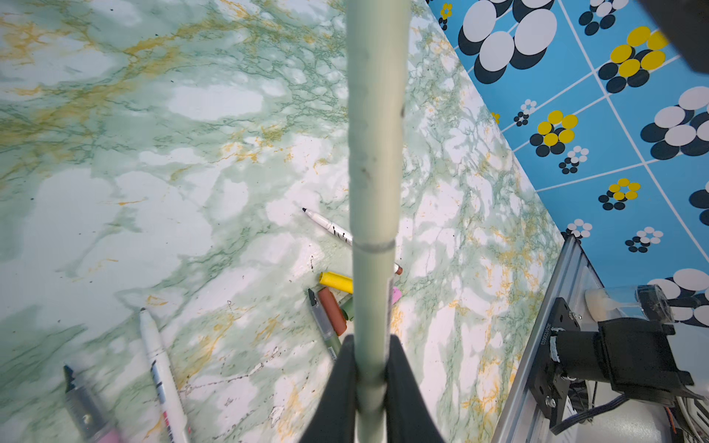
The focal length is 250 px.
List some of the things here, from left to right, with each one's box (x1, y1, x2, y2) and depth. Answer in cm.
gray marker: [63, 365, 121, 443]; 14.2 cm
white marker: [140, 308, 191, 443]; 15.6 cm
white marker: [302, 208, 403, 275]; 26.0 cm
gray marker: [308, 289, 341, 360]; 22.2 cm
brown marker cap: [318, 287, 347, 336]; 23.2 cm
yellow marker cap: [319, 272, 353, 294]; 24.1 cm
clear plastic cup: [585, 285, 674, 323]; 44.9 cm

